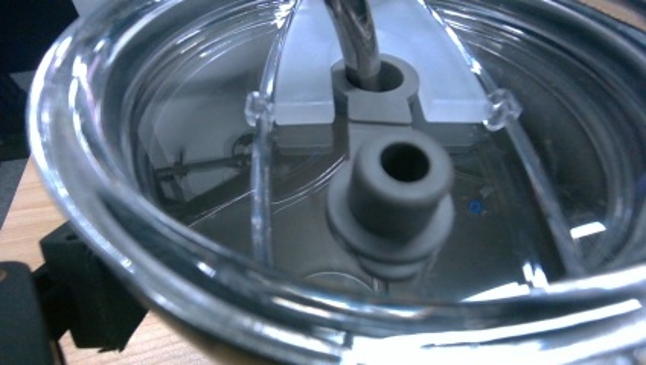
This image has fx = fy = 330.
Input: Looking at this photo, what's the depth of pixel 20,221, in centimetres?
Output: 21.4 cm
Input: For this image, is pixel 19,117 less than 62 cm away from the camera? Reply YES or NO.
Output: NO
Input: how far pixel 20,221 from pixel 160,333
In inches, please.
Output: 5.2 in
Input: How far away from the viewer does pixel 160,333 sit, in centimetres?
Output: 17.2 cm
